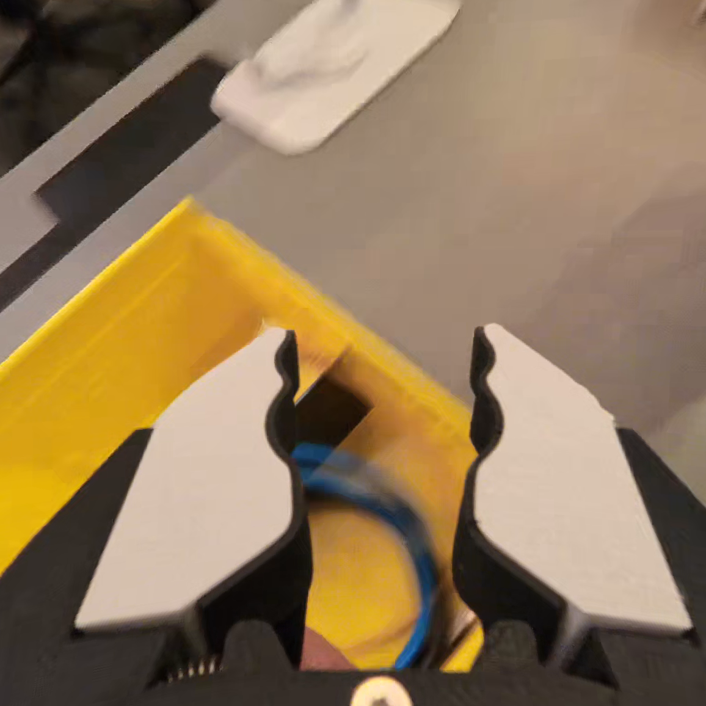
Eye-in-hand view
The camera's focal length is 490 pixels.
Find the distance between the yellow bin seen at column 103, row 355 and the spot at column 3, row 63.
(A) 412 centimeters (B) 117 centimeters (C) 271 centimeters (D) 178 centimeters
(C) 271 centimeters
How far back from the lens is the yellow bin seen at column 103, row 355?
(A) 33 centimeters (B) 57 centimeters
(A) 33 centimeters
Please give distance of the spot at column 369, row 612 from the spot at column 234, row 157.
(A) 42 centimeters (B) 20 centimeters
(A) 42 centimeters
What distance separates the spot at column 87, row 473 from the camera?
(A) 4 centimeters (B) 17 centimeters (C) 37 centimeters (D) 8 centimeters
(C) 37 centimeters
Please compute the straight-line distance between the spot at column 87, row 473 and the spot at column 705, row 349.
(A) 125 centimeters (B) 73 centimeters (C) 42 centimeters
(C) 42 centimeters
